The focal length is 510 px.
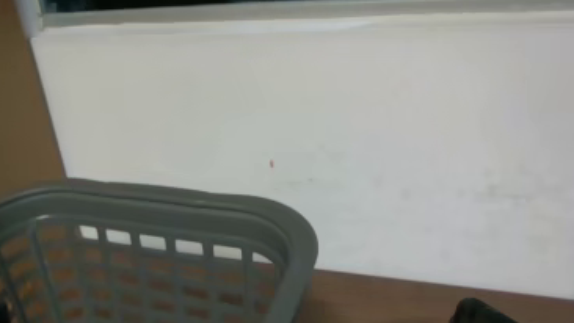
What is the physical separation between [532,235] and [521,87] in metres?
0.19

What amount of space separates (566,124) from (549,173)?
0.06 m

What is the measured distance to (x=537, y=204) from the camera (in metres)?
0.64

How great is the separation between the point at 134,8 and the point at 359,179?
1.278 feet

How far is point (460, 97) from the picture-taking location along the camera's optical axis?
602 millimetres

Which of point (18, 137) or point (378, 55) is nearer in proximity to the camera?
point (378, 55)

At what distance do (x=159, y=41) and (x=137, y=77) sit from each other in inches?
2.43

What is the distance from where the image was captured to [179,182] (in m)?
0.73

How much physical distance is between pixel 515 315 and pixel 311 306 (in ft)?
0.81

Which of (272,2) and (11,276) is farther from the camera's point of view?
(272,2)

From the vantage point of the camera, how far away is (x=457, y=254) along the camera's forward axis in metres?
0.69

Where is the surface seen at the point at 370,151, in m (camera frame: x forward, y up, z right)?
(0.652, 0.013, 0.102)

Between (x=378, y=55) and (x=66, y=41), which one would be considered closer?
(x=378, y=55)

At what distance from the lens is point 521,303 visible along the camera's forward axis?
0.68m

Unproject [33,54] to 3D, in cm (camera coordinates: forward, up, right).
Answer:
(67.8, 15.2, -35.8)

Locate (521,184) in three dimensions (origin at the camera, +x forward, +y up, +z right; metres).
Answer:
(0.632, -0.026, 0.272)

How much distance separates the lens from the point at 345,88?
62.3 cm

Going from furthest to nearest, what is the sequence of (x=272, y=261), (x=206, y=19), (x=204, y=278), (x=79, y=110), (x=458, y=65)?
1. (x=79, y=110)
2. (x=206, y=19)
3. (x=458, y=65)
4. (x=204, y=278)
5. (x=272, y=261)

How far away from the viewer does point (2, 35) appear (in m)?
0.62

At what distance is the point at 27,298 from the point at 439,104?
1.580 feet

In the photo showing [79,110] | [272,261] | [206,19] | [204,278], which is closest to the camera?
[272,261]

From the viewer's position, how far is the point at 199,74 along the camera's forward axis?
2.135ft

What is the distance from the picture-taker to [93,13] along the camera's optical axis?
68.0 cm
